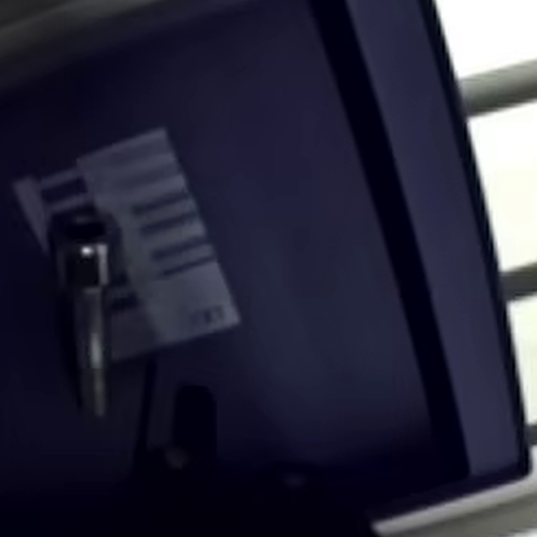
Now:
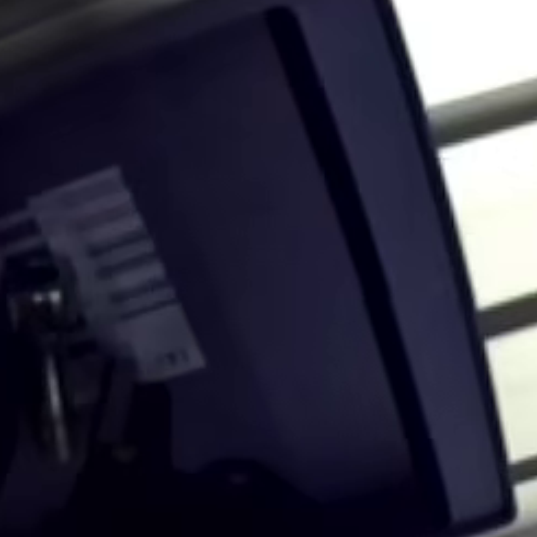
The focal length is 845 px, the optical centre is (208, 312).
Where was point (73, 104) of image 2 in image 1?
[123, 69]
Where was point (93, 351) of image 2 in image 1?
[132, 307]
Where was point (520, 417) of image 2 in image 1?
[536, 380]
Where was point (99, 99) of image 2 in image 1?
[148, 65]
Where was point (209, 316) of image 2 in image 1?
[244, 274]
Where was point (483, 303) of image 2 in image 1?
[505, 268]
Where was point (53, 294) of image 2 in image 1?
[101, 248]
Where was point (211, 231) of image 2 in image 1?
[249, 192]
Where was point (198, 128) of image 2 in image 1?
[240, 94]
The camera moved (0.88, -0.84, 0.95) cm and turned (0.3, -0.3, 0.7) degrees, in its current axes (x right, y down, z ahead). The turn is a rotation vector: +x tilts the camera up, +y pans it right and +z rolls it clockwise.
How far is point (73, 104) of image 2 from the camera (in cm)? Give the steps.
Same point in image 1: (123, 69)
Lens distortion: too large to triangulate
Depth ≈ 15.6 cm
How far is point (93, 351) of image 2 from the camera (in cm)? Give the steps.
Same point in image 1: (132, 307)
Lens distortion: small
Without the rotation = (132, 307) rotated by (-0.3, 0.3, -0.7) degrees = (136, 312)
Parallax in x = 136 - 93 = 43 px
Pixels from centre = 136 - 208 = -72 px
Depth = (focal length · move right - pixels from centre · move ahead) / parallax = (845 · 0.88 - (-72) · 0.95) / 43 = (743.6 - (-68.4)) / 43 = 812 / 43 = 18.9 cm
